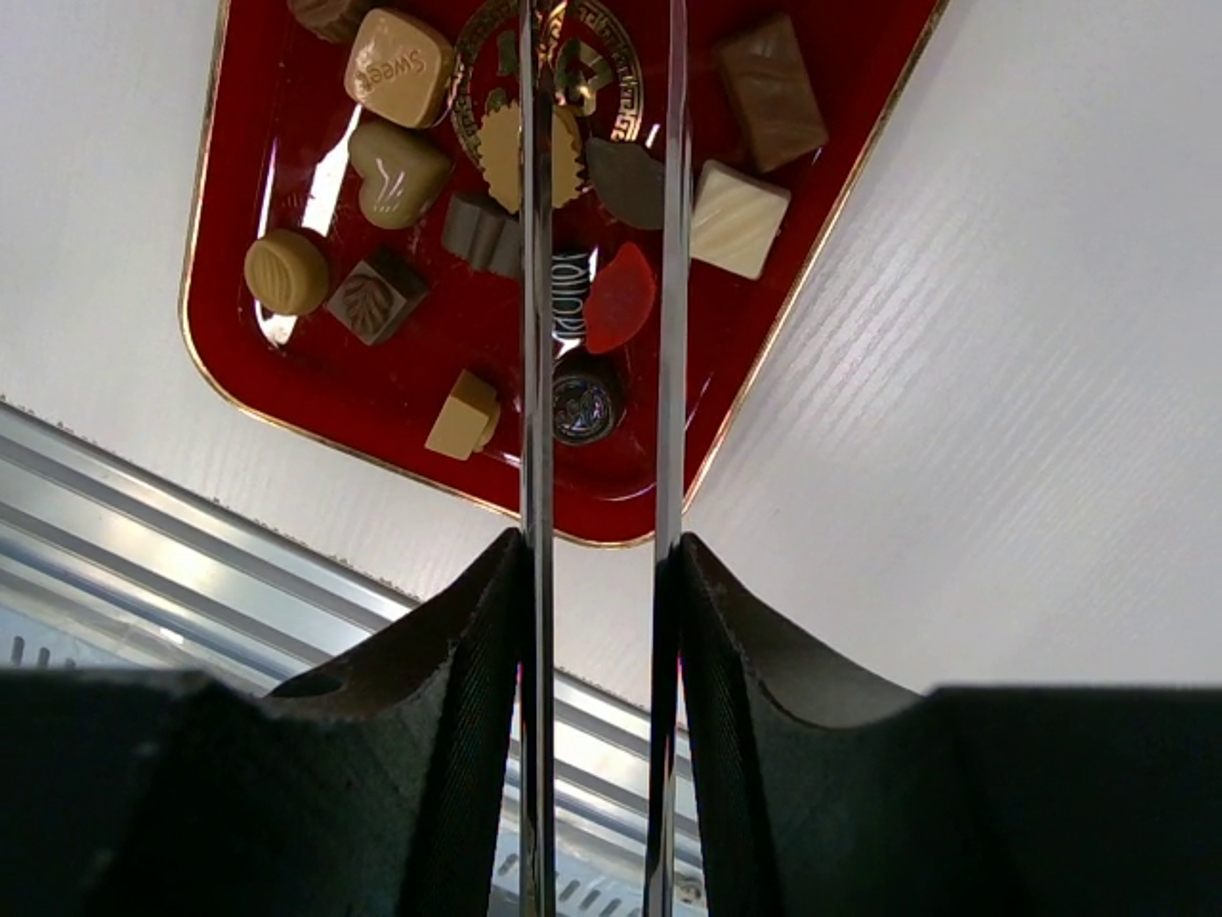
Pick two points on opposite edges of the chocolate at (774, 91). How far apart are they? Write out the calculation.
Actual size ~ 1.9 cm
Endpoints: (731, 106), (807, 81)
Size in pixels = sqrt((807 - 731)**2 + (106 - 81)**2) = 80 px
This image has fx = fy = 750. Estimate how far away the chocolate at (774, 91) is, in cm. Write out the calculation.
Depth = focal length * actual size / size in pixels = 750 * 1.9 / 80 = 17.8 cm
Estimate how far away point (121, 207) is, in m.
0.23
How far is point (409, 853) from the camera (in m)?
0.06
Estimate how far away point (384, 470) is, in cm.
26.5
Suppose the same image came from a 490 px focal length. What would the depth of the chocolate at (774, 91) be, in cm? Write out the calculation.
Depth = focal length * actual size / size in pixels = 490 * 1.9 / 80 = 11.6 cm
